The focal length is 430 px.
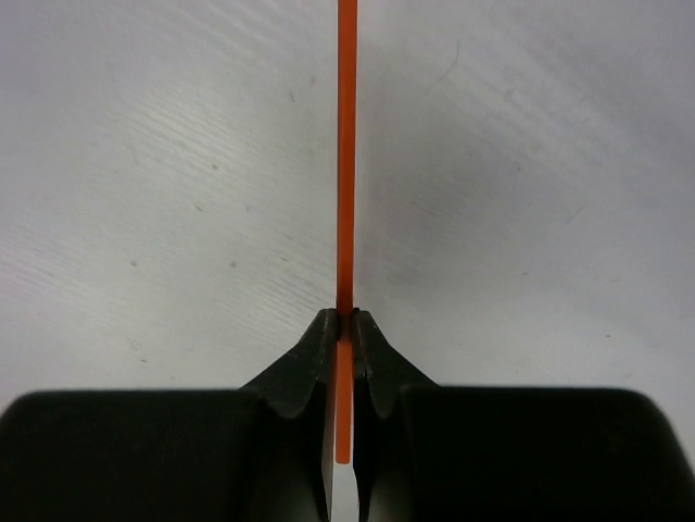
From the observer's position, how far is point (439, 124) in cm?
13.5

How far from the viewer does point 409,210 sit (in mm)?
151

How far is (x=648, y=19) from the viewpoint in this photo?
117 mm

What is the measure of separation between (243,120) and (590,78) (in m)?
0.11

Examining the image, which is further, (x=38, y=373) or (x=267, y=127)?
(x=38, y=373)

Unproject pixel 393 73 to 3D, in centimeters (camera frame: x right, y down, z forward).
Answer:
(1.5, -5.6, 12.8)

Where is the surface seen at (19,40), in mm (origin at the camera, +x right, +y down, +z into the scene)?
(-97, -65, 127)

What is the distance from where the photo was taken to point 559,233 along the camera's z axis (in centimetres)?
15.3

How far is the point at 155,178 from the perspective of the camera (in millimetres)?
148

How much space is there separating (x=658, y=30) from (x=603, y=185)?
0.05 metres

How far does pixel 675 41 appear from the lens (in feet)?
0.40

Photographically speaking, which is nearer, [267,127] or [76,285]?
[267,127]

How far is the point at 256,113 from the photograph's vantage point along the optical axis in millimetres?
135

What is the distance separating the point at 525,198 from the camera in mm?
147

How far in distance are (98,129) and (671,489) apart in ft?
0.53

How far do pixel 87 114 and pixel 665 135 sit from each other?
7.29 inches

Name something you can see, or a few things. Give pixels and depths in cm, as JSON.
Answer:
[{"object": "thin orange chopstick", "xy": [346, 163], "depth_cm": 13.4}]

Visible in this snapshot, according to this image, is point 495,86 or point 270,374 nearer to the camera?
point 270,374
